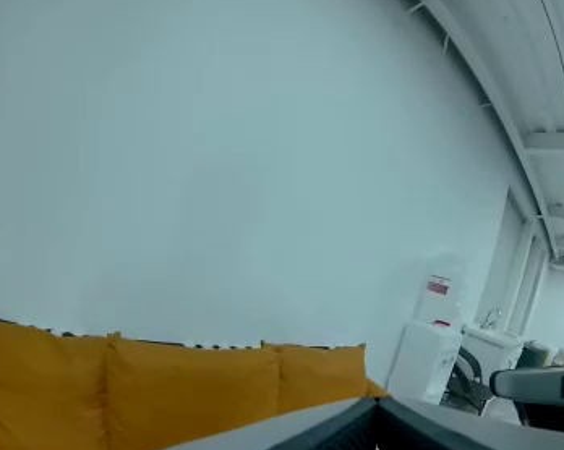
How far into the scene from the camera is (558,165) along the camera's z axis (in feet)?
5.549

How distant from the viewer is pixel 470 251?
5.393 ft

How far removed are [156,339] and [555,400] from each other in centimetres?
104.6

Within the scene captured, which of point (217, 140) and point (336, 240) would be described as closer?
point (217, 140)

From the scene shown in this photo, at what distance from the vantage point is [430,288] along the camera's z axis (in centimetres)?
126.7

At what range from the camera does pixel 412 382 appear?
43.97 inches

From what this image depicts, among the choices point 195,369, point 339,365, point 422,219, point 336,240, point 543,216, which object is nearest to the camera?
point 195,369

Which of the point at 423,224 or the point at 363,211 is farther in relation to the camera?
the point at 423,224

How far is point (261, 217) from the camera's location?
98.7cm

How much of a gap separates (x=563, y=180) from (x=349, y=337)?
3.441 meters

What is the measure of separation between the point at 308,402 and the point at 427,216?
126.2 cm

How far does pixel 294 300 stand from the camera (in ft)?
3.438

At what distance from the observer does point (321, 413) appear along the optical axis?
8.0 cm

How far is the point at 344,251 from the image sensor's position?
113.8 cm

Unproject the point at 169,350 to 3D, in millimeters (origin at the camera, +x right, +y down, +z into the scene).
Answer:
(-353, 346, 685)

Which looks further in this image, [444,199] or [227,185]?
[444,199]

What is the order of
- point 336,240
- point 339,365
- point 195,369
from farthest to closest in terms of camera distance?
1. point 336,240
2. point 339,365
3. point 195,369

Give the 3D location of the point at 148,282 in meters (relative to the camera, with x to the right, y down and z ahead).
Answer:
(-0.460, 0.174, 0.835)

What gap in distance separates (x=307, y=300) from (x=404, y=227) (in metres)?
0.710

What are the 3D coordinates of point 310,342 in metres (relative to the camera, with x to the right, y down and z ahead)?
(0.110, 0.553, 1.082)

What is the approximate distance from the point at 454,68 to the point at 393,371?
7.356 feet

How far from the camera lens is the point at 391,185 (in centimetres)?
123.0

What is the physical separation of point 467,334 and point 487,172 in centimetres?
157.3
